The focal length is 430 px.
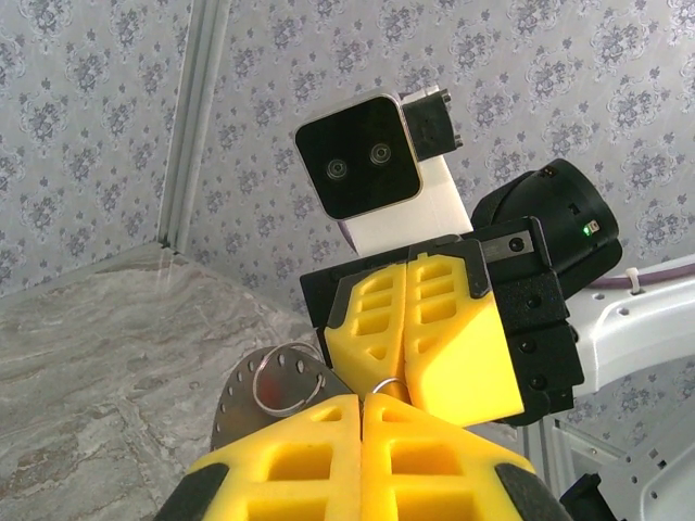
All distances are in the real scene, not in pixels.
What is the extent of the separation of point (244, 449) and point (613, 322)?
0.268m

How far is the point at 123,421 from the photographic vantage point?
465mm

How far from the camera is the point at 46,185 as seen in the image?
57.8 centimetres

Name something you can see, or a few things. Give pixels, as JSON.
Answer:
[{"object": "flat grey perforated plate", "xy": [234, 405]}, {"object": "keyring", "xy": [388, 384]}]

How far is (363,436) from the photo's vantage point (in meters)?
0.071

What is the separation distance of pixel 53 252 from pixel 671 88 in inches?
35.14

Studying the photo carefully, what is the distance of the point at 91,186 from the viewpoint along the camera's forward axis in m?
0.650

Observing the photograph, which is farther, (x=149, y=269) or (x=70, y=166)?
(x=149, y=269)

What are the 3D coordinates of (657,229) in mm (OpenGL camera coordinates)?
(434, 45, -600)

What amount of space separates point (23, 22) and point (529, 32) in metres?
0.621

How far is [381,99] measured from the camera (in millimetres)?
157

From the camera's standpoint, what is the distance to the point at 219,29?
707 mm

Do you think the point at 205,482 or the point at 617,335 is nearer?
the point at 205,482

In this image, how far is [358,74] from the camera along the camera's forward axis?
66.5 cm

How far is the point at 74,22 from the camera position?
1.718 feet

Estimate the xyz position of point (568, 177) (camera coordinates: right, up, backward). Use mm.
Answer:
(120, 46, -235)

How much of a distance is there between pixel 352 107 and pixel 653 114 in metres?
0.583

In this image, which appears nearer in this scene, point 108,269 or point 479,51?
point 479,51
